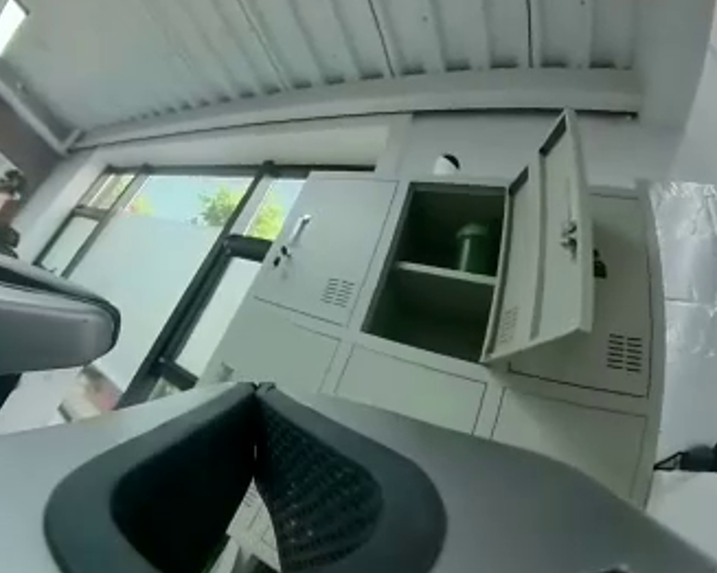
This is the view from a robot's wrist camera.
Prompt: The surface at 71,203 — depth?
1) 2.7 metres
2) 0.8 metres
3) 5.0 metres
4) 1.5 metres
Response: 1)

Prompt: Say whether the surface at 220,216 is located less than 4 metres from the camera that shot this.
1) Yes
2) No
Response: 1)

Prompt: Along the viewing direction, how far away is the surface at 23,152?
1) 2.5 metres
2) 4.7 metres
Response: 1)

Prompt: How far is it from the surface at 71,203 over to the surface at 283,172?
1) 4.4 metres
2) 2.8 metres
3) 7.0 metres
Response: 2)

